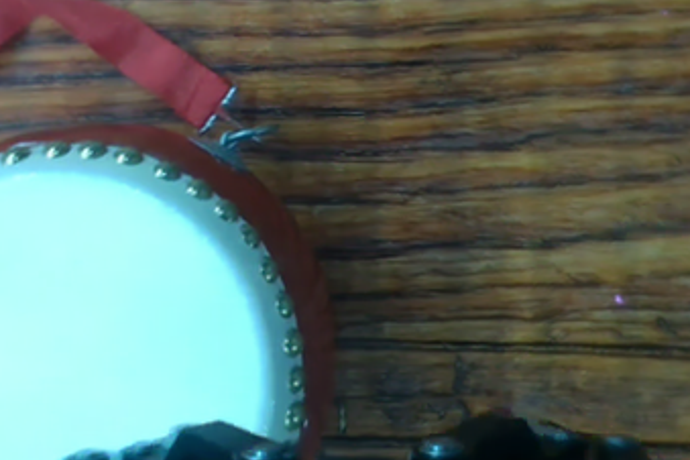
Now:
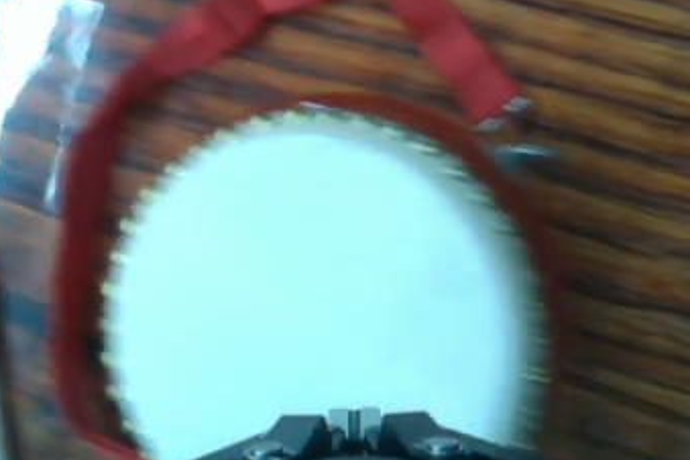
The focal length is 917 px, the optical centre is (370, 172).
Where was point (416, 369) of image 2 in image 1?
[179, 381]
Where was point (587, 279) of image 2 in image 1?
[349, 242]
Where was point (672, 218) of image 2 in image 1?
[408, 159]
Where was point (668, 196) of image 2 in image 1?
[398, 140]
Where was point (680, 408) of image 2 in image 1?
[470, 333]
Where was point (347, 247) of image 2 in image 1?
[71, 284]
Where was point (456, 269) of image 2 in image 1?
[189, 269]
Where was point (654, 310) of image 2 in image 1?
[418, 250]
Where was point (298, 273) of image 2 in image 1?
[29, 327]
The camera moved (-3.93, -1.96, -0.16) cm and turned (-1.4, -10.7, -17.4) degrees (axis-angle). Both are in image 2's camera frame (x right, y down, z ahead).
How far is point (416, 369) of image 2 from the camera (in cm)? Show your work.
Match in image 1: (179, 381)
Lens distortion: small
Without the rotation = (179, 381) rotated by (1.4, 10.7, 17.4) degrees = (302, 314)
Parallax in x = 302 - 416 = -114 px
Pixels from centre = 302 - 370 = -68 px
Depth = (focal length * move right - pixels from centre * move ahead) / parallax = (917 * (-3.93) - (-68) * (-0.16)) / (-114) = (-3603.81 - 10.88) / (-114) = -3614.69 / (-114) = 31.7 cm
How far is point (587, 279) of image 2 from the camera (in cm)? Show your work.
Match in image 1: (349, 242)
Lens distortion: small
Without the rotation = (349, 242) rotated by (1.4, 10.7, 17.4) degrees = (502, 237)
Parallax in x = 502 - 587 = -85 px
Pixels from centre = 502 - 370 = 132 px
Depth = (focal length * move right - pixels from centre * move ahead) / parallax = (917 * (-3.93) - 132 * (-0.16)) / (-85) = (-3603.81 - (-21.12)) / (-85) = -3582.69 / (-85) = 42.1 cm
